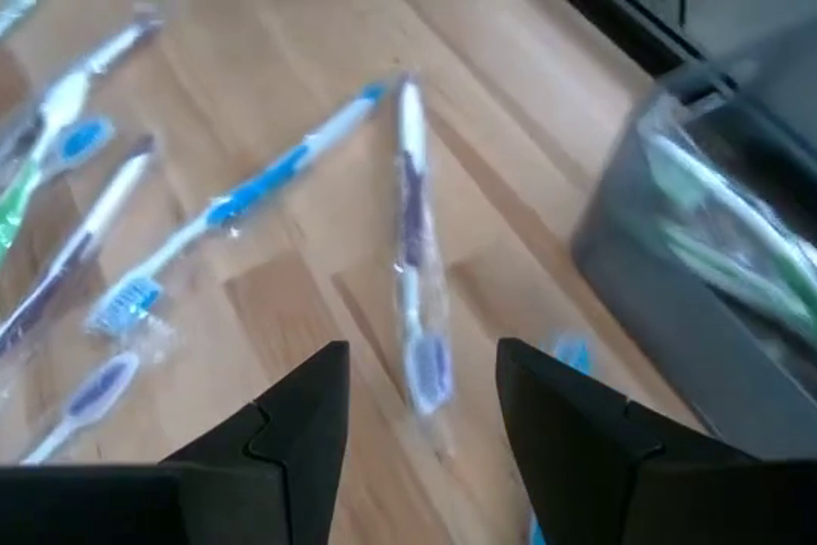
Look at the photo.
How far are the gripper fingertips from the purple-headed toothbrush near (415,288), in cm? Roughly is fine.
11 cm
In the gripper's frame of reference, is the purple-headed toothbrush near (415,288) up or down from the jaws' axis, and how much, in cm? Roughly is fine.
3 cm down
